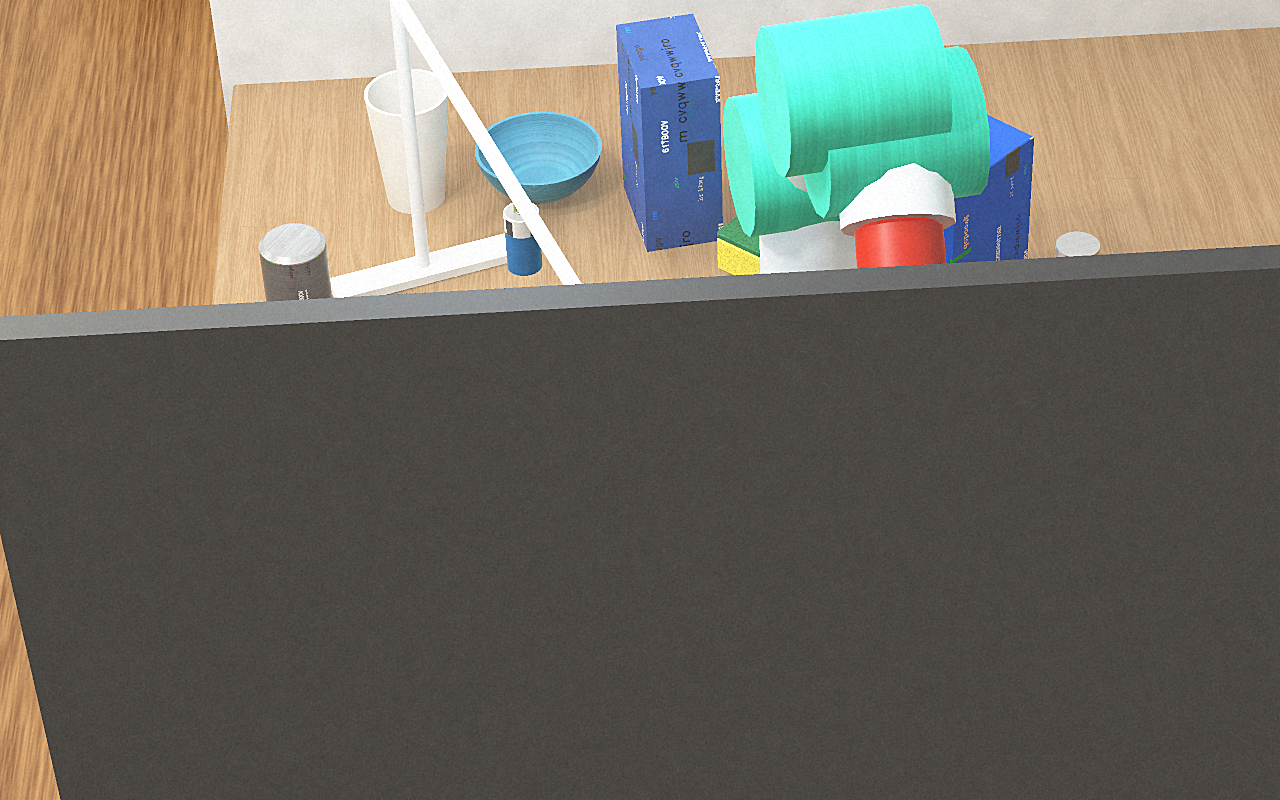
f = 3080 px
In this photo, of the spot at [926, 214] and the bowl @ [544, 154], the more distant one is the bowl @ [544, 154].
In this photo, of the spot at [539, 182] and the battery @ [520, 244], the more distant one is the spot at [539, 182].
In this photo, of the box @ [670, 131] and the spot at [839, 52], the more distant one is the box @ [670, 131].
